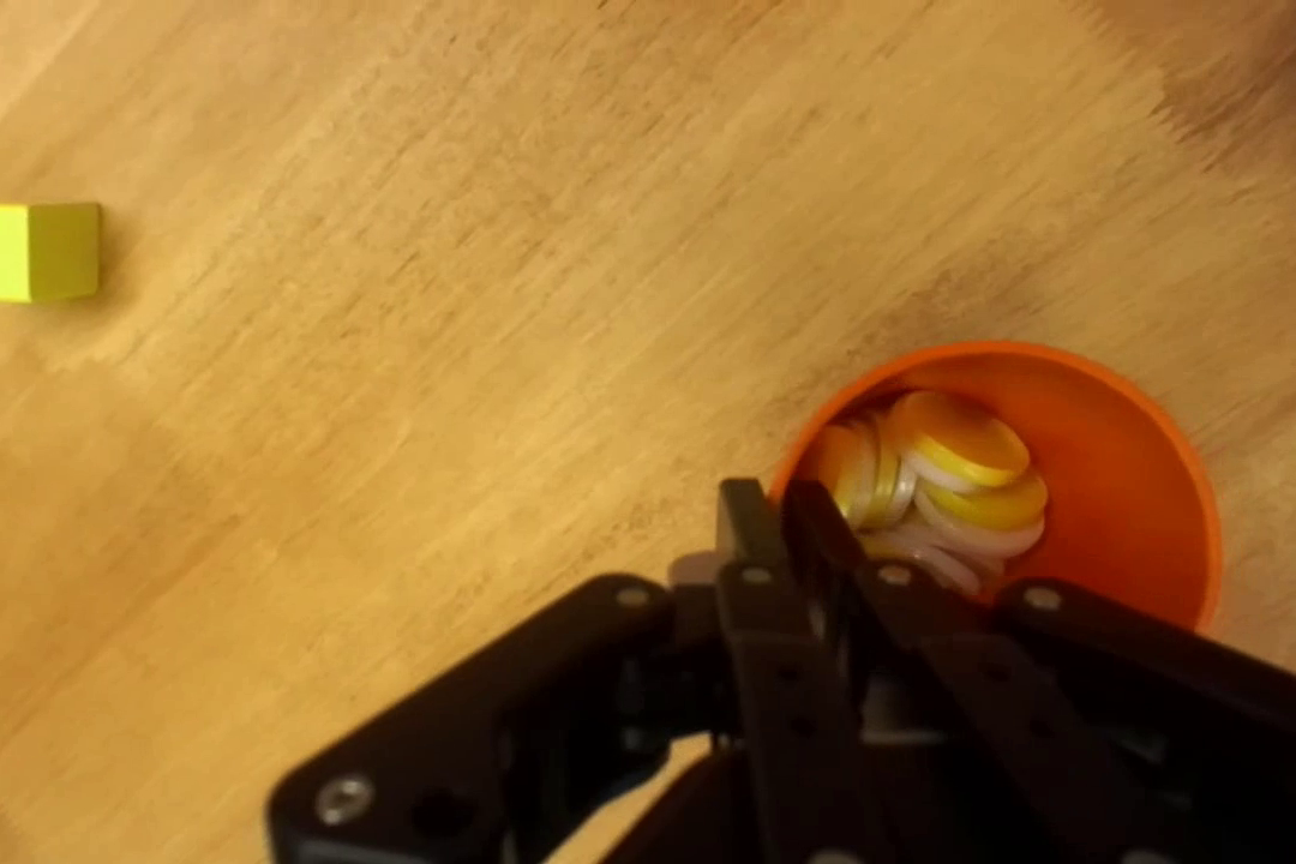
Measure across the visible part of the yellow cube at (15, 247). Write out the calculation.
Physical size ≈ 2.8 cm
Opposite edges: (15, 205), (16, 302)
Size in the image = √((16 − 15)² + (302 − 205)²) = 97 px
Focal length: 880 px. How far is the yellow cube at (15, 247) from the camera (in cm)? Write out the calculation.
Depth = focal length × physical size / size in the image = 880 × 2.8 / 97 = 25.4 cm
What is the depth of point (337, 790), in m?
0.086
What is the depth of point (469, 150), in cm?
25.8
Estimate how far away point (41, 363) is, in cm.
29.7
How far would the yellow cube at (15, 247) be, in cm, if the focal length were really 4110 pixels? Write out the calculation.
Depth = focal length × physical size / size in the image = 4110 × 2.8 / 97 = 118.6 cm
